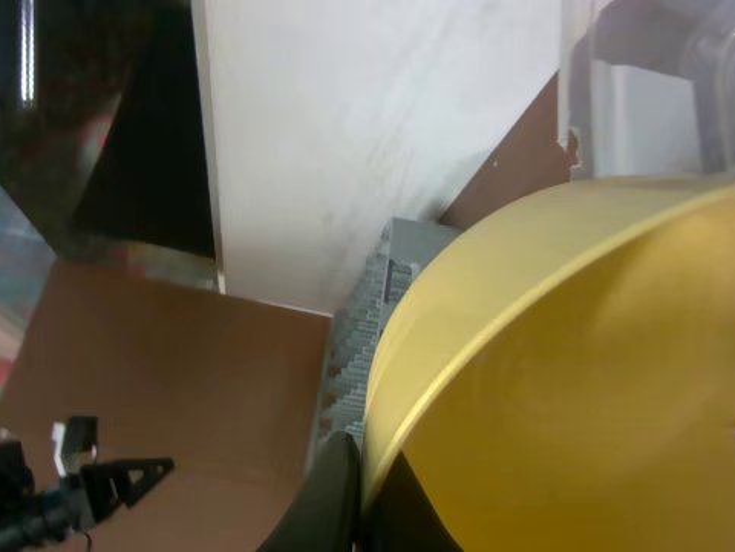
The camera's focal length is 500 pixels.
Of the spot at 158,361 and the spot at 492,192, which lies nearer to the camera? The spot at 492,192.
Which lies at a shorter distance from the camera: the spot at 432,232 or the spot at 316,523? The spot at 316,523.
Depth of the spot at 68,519 from the viewer? In centimeters, please. 55.6 cm.
For this image, is the spot at 478,241 less than 5 cm away from the camera? Answer yes or no. No.
Camera distance of the spot at 692,238? In centimeters, please. 11.4 cm.
need distance the spot at 492,192 to the spot at 68,519
In centimeters, please. 62.8 cm.
